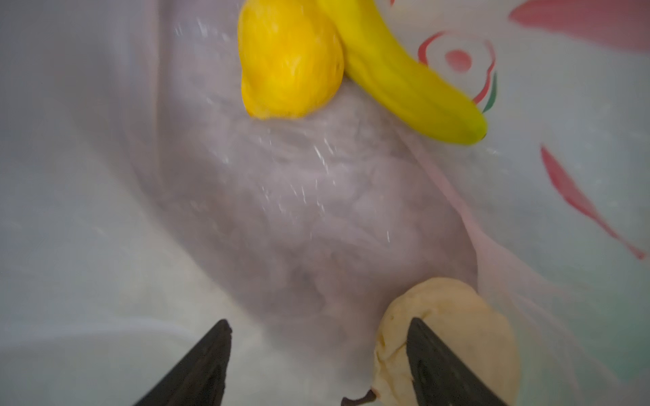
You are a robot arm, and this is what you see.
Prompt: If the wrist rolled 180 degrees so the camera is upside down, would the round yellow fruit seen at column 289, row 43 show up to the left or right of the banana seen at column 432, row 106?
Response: right

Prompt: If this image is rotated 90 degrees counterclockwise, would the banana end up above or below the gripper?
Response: above

